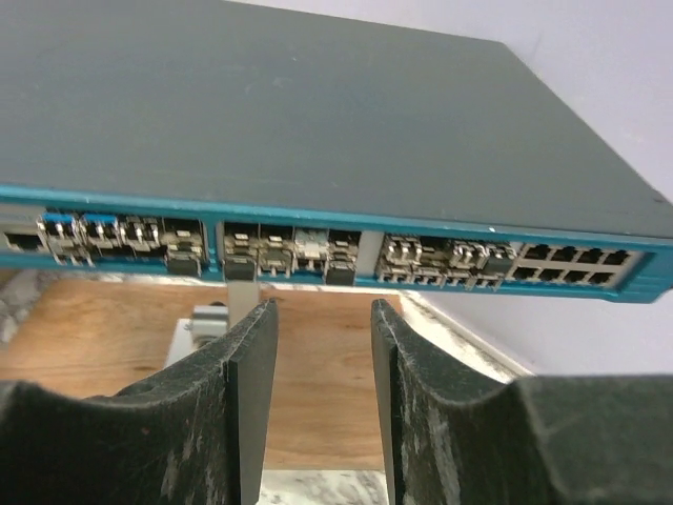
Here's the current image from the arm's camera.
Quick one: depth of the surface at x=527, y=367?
49.8 centimeters
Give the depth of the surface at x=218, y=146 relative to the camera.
18.8 centimeters
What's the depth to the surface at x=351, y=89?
26.1 centimeters
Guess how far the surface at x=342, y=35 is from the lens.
34.4 centimeters
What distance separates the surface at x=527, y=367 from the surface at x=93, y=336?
50.6 centimeters
